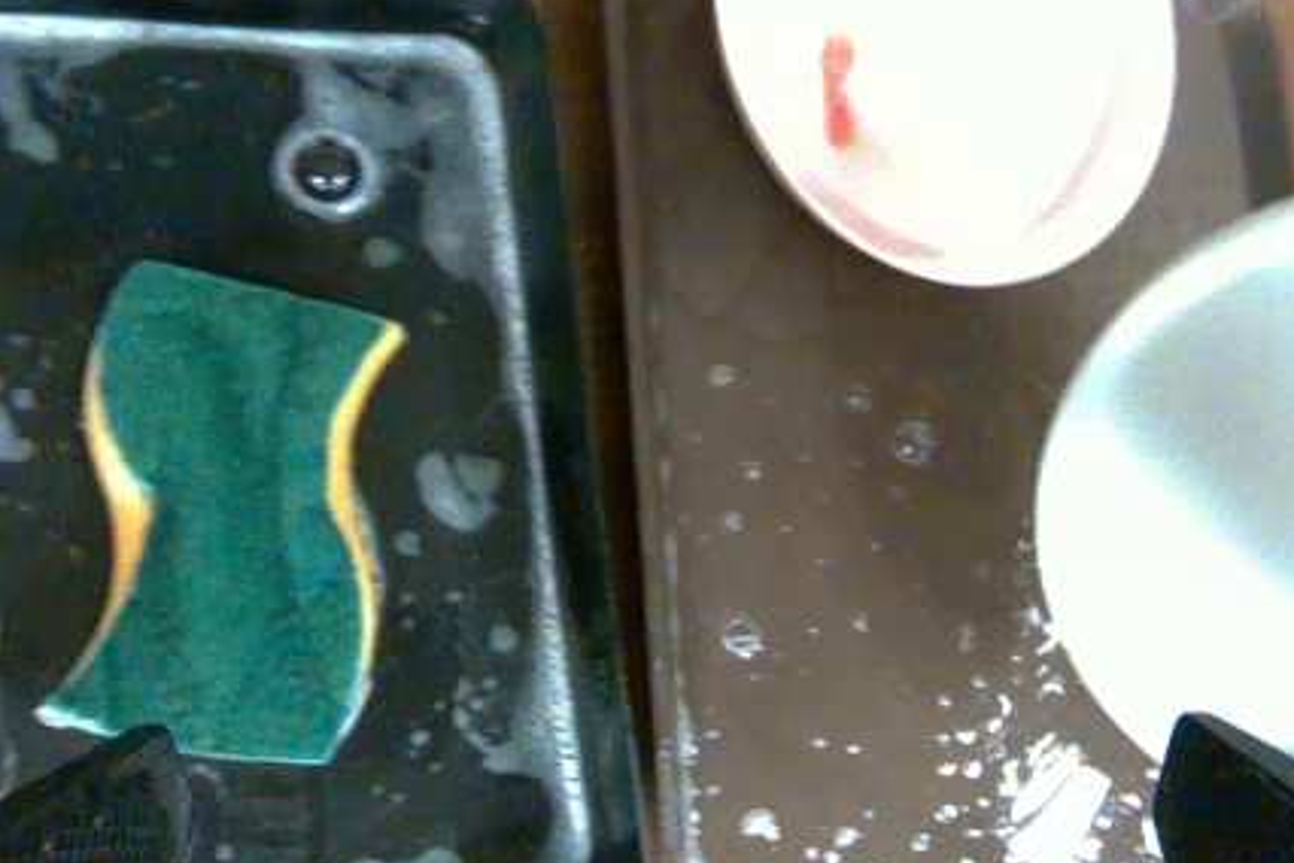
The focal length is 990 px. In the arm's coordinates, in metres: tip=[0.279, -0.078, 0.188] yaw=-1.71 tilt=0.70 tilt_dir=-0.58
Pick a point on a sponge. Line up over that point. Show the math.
Sponge: pixel (226, 499)
Where the gripper would land: (448, 652)
Error right in the picture: about -0.060 m
Error up in the picture: about 0.040 m
Picture right, in the arm's axes = (cos(yaw), sin(yaw)) = (cos(-1.71), sin(-1.71)) = (-0.139, -0.990)
Picture up, in the arm's axes = (-sin(yaw), cos(yaw)) = (0.990, -0.139)
Move = error right * picture right + error up * picture up = -0.060 * (-0.139, -0.990) + 0.040 * (0.990, -0.139) = (0.048, 0.054) m
New position = tip + move = (0.279, -0.078) + (0.048, 0.054) = (0.327, -0.024) m
Distance to move = sqrt(0.048^2 + 0.054^2) = 0.072 m
Lined up before the move (within 0.02 m)? 0.072 >= 0.02, so no
